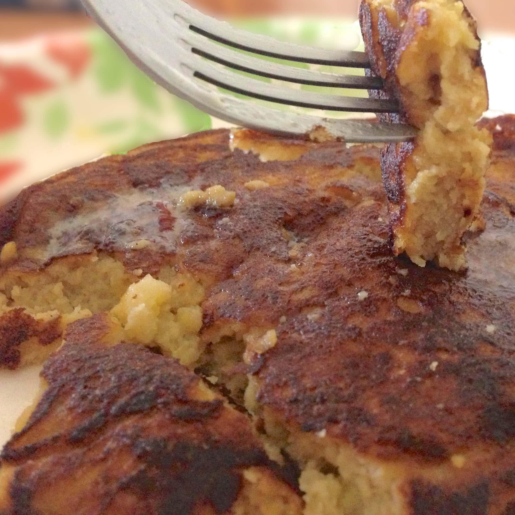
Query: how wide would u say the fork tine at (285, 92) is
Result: 3 millimeters
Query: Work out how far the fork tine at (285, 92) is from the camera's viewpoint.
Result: 188 millimeters
